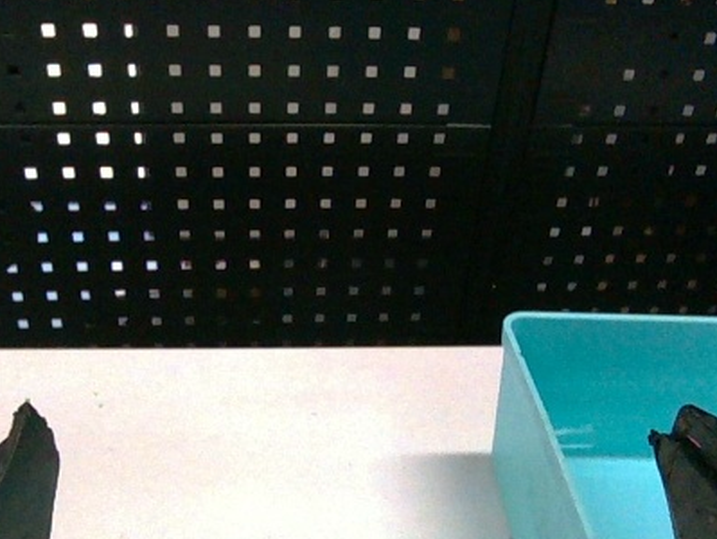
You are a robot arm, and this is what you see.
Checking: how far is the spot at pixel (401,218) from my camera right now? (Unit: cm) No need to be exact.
That's 79 cm.

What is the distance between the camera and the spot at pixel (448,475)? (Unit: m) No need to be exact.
It's 0.43 m away.

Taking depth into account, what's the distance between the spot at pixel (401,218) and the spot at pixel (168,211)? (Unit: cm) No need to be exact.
Approximately 25 cm.

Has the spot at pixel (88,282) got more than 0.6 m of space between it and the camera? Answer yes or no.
Yes.

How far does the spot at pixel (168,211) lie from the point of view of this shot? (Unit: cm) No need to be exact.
Maybe 74 cm.

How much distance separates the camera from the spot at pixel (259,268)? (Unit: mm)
It's roughly 788 mm from the lens.

